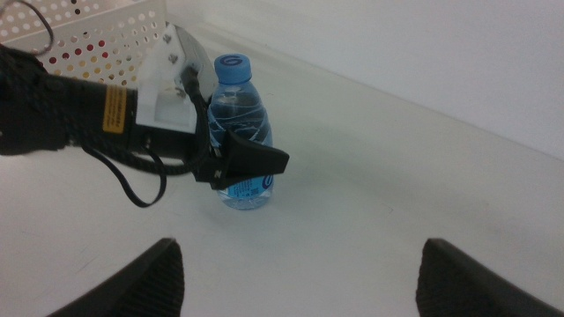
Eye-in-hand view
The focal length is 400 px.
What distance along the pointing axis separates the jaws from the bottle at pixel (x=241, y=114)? 24 centimetres.
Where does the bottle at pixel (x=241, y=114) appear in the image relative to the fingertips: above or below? Above.
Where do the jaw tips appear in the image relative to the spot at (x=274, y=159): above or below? Below.
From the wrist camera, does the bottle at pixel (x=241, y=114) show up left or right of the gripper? Left.
